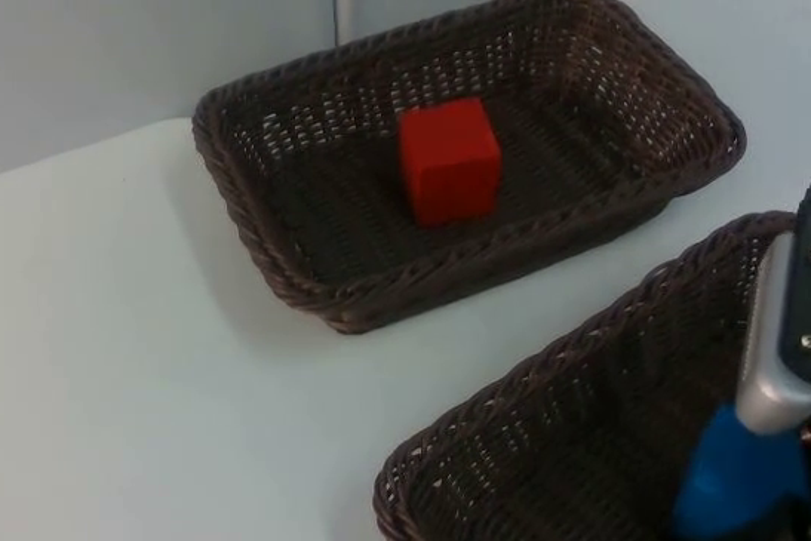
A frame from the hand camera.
Measured across, the red cube near (449, 153) comes to 56 mm.
The depth of the red cube near (449, 153) is 528 mm.
